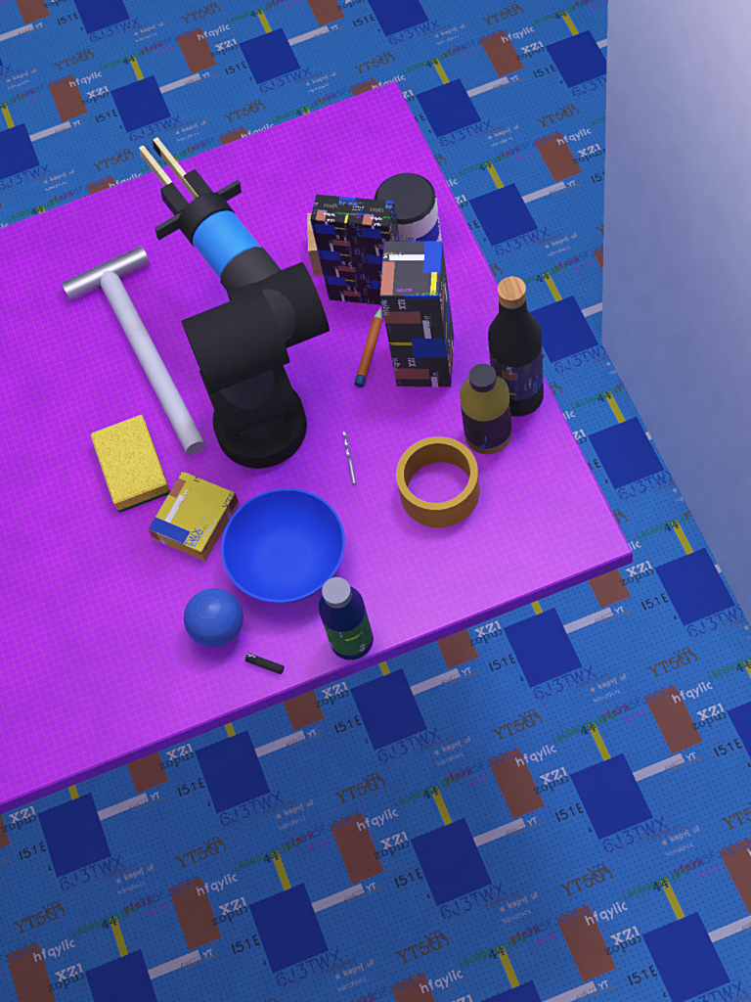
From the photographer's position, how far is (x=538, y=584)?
2.010 m

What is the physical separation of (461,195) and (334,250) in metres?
1.289

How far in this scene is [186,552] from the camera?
206.7 centimetres

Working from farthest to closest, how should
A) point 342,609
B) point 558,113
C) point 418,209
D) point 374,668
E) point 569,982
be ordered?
point 558,113 → point 374,668 → point 569,982 → point 418,209 → point 342,609

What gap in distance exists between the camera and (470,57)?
348.0 cm

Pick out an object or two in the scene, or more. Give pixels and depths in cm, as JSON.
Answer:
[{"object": "hammer", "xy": [138, 337], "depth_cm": 217.9}]

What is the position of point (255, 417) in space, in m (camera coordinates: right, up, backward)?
(-0.136, 0.095, -2.025)

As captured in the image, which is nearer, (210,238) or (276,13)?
(210,238)

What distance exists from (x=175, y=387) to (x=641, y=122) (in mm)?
769

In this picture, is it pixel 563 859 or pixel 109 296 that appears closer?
pixel 109 296

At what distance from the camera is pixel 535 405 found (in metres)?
2.097

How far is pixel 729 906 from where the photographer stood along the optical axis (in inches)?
106.91

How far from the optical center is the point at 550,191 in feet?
10.903

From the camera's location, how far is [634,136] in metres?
2.502

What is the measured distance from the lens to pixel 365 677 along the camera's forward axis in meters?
2.939

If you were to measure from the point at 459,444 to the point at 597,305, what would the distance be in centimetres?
123.3

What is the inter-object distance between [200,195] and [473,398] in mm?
390

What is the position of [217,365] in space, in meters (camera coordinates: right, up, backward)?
(-0.162, 0.139, -1.839)
